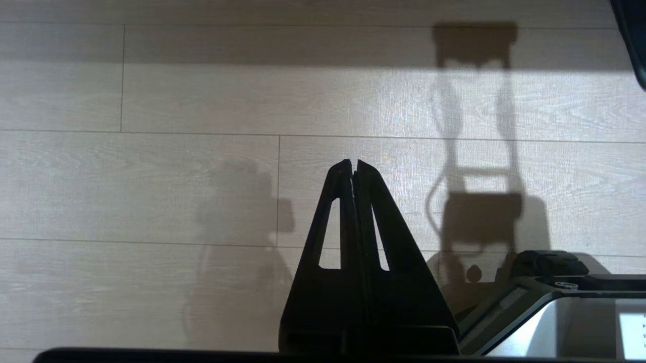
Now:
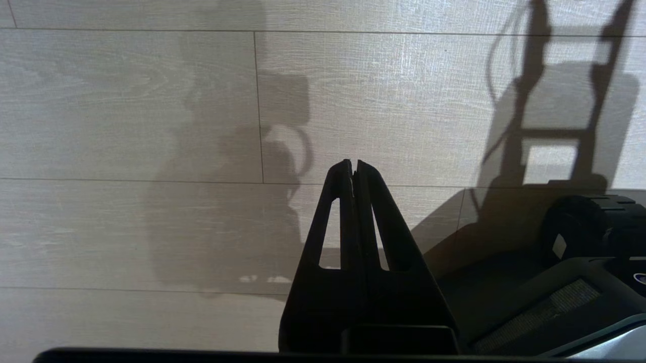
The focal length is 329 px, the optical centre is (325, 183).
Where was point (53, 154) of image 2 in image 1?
[114, 220]
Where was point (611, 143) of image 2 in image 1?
[545, 214]
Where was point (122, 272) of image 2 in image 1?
[141, 332]
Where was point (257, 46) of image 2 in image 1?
[280, 145]
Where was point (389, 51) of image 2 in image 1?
[371, 148]
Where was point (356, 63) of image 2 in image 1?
[348, 156]
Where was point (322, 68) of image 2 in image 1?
[325, 159]
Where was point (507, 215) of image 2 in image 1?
[478, 276]
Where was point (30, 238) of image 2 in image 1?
[70, 295]
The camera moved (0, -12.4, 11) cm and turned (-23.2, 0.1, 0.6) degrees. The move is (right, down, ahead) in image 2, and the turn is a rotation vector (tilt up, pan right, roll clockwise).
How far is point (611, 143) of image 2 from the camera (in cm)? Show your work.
Same point in image 1: (545, 214)
Lens distortion: small
With the camera's turn undone = (545, 214) rotated by (23.2, -0.1, -0.6) degrees = (554, 75)
Disparity in y = 75 - 143 = -68 px
Pixels from centre = 75 - 183 = -108 px
Depth = (focal length * move down - pixels from centre * move ahead) / disparity = (329 * (-12.4) - (-108) * 11) / (-68) = (-4079.6 - (-1188)) / (-68) = -2891.6 / (-68) = 42.5 cm
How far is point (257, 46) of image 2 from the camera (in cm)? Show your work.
Same point in image 1: (280, 145)
Lens distortion: small
With the camera's turn undone = (280, 145) rotated by (23.2, -0.1, -0.6) degrees = (272, -5)
Disparity in y = -5 - 46 = -51 px
Pixels from centre = -5 - 183 = -188 px
Depth = (focal length * move down - pixels from centre * move ahead) / disparity = (329 * (-12.4) - (-188) * 11) / (-51) = (-4079.6 - (-2068)) / (-51) = -2011.6 / (-51) = 39.4 cm
